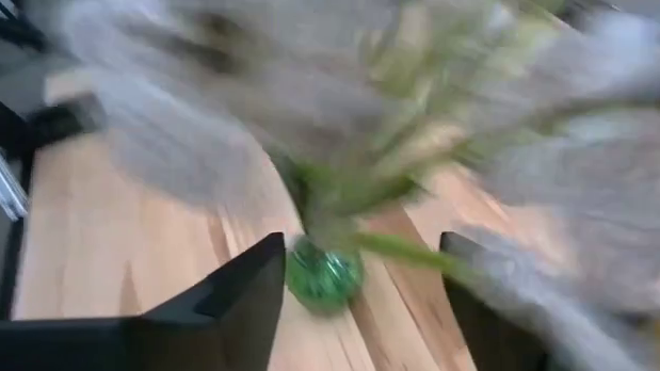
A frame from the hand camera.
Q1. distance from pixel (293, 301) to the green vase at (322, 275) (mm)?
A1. 61 mm

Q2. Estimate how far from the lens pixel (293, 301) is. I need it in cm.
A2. 30.9 cm

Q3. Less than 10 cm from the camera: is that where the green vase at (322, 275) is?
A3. no

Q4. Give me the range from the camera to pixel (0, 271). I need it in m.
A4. 0.381 m

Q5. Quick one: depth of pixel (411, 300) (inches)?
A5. 11.5 in

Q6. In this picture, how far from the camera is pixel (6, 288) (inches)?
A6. 14.5 in

